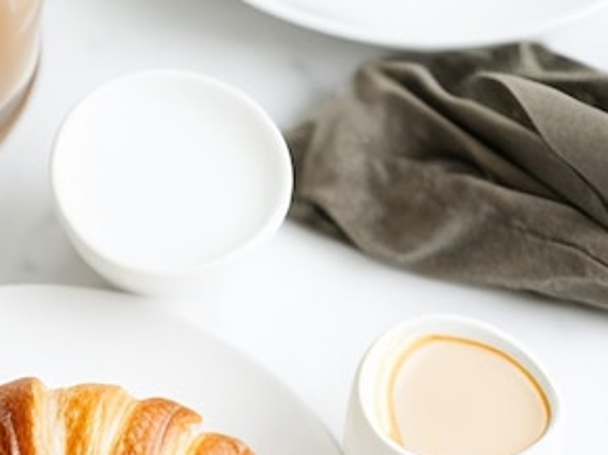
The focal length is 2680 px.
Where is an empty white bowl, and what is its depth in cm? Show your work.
Pixel: (168, 179)
Edges: (55, 193), (290, 164)
Size in the image = sqrt((290 - 55)**2 + (193 - 164)**2) = 237 px
Real size ~ 8.9 cm
Depth = focal length * real size / size in the image = 2680 * 8.9 / 237 = 100.6 cm
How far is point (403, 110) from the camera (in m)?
1.044
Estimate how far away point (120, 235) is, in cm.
98.8
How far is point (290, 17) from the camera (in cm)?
105.7
